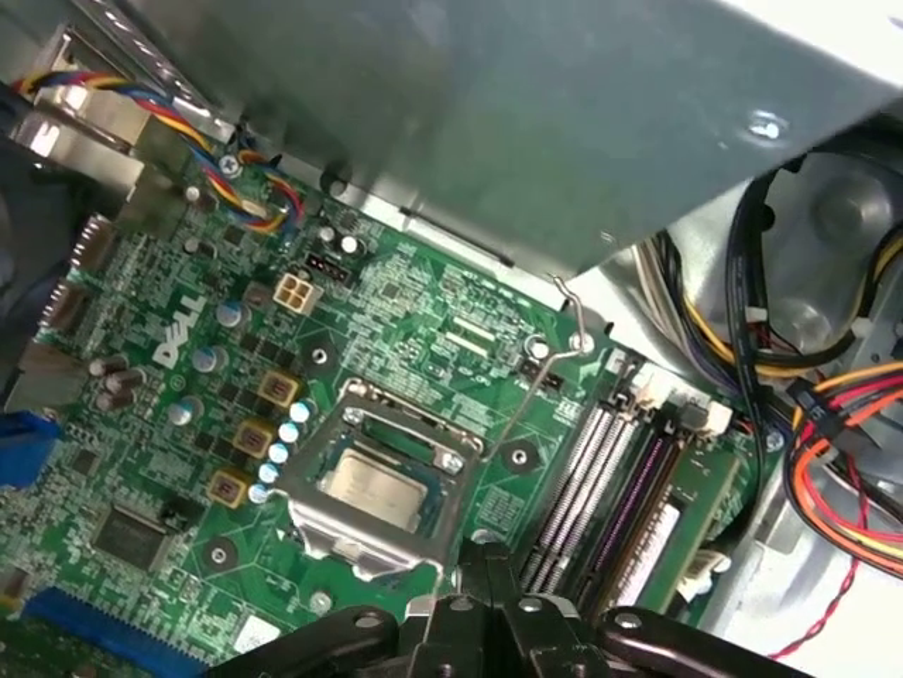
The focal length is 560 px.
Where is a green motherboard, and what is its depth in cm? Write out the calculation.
Location: (227, 335)
Endpoints: (71, 400), (564, 467)
Size in the image = √((564 - 71)² + (467 - 400)²) = 498 px
Physical size ≈ 16.8 cm
Depth = focal length · physical size / size in the image = 560 · 16.8 / 498 = 18.9 cm
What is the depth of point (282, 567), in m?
0.188
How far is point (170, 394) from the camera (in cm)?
18.8
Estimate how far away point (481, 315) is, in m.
0.190
